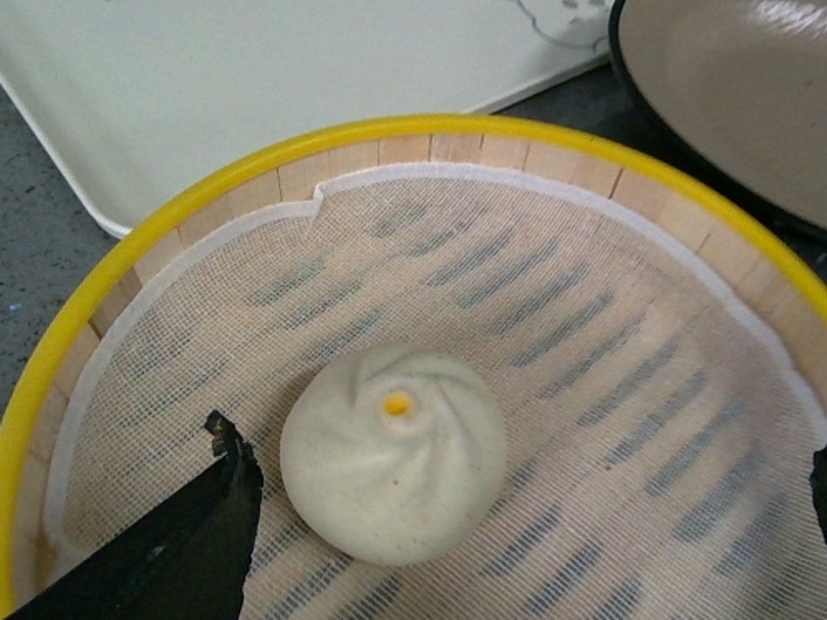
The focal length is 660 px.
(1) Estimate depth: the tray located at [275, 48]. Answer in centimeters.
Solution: 33.4 centimeters
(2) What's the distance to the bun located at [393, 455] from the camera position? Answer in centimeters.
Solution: 15.1 centimeters
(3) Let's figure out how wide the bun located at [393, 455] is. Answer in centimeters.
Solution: 5.4 centimeters
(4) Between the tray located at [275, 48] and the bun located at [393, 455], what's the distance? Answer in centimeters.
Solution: 26.3 centimeters
